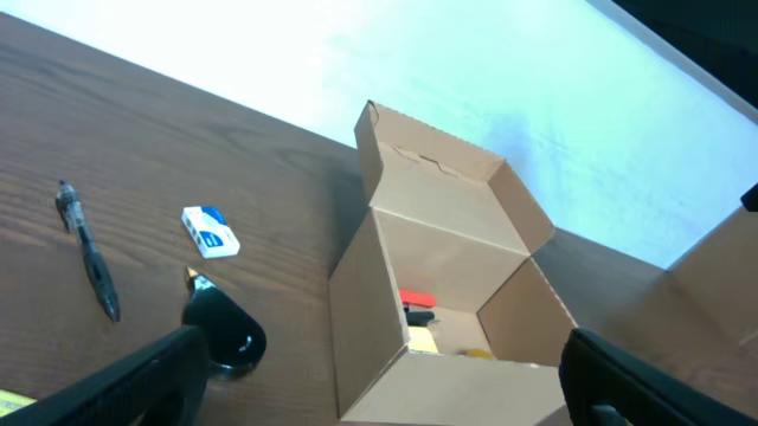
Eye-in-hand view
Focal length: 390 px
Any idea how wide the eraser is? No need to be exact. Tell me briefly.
Just about 0.03 m.

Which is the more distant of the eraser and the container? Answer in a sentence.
The eraser is deeper.

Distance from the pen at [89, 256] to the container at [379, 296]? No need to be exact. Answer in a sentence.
They're about 0.21 m apart.

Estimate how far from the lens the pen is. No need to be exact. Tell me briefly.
0.27 m or so.

